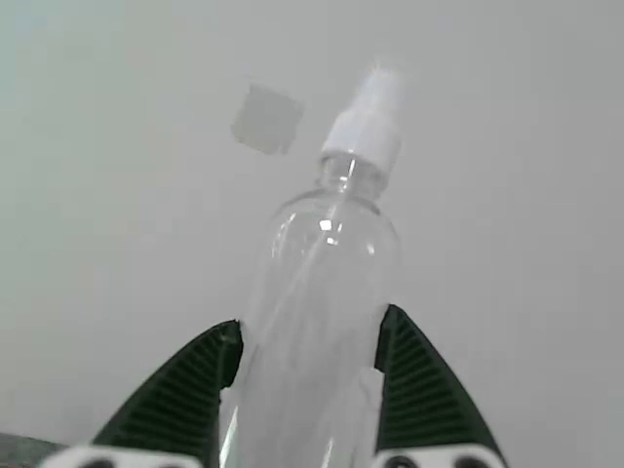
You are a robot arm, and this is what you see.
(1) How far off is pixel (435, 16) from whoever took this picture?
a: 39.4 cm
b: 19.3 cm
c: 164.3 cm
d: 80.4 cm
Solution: a
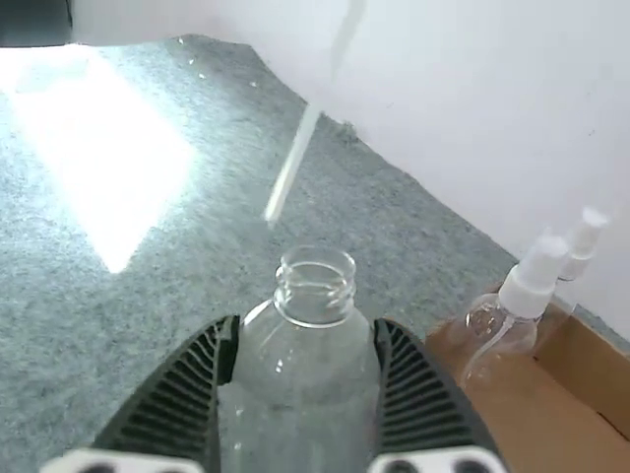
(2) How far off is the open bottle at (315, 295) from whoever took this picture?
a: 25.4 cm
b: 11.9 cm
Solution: b
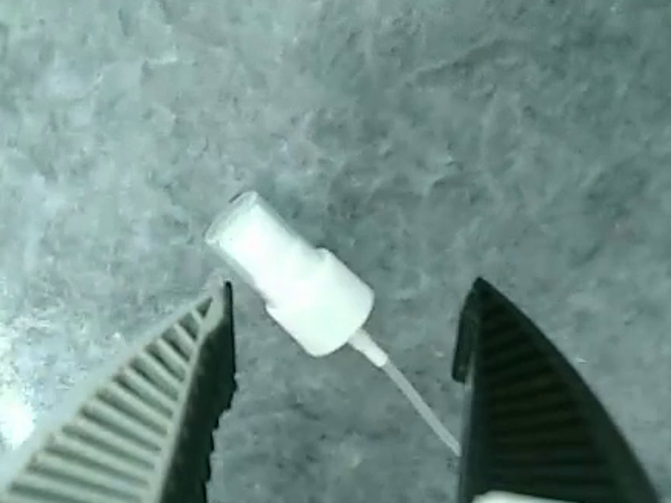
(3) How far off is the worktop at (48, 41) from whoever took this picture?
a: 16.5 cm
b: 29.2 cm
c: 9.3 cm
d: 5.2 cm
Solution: a
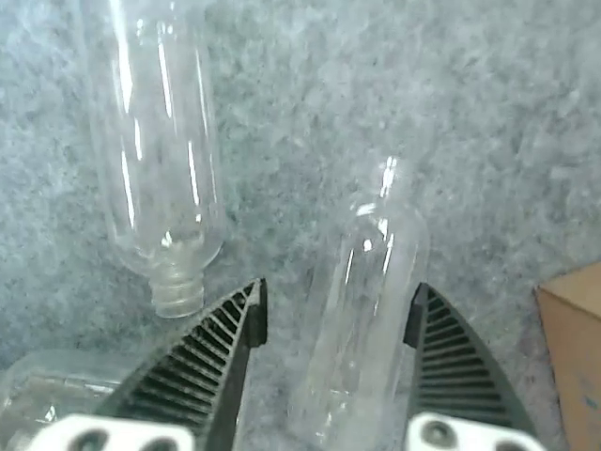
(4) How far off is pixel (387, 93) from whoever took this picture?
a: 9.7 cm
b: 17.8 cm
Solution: b
